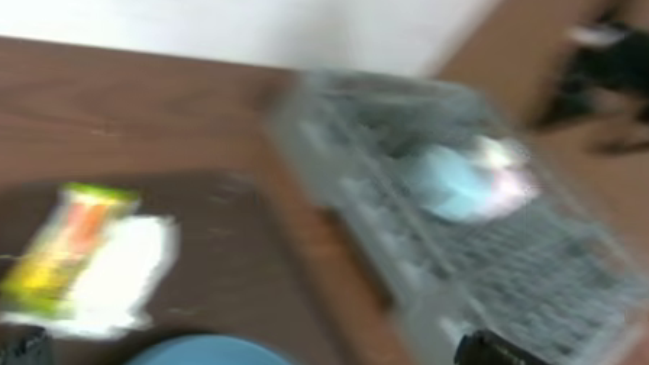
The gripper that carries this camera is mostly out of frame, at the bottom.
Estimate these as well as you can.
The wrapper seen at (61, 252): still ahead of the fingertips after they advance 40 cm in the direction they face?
No.

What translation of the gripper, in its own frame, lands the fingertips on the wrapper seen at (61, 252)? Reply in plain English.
In the end effector's own frame, reaching the wrapper seen at (61, 252) takes a move of 15.3 cm to the left, 13.5 cm down and 23.7 cm forward.

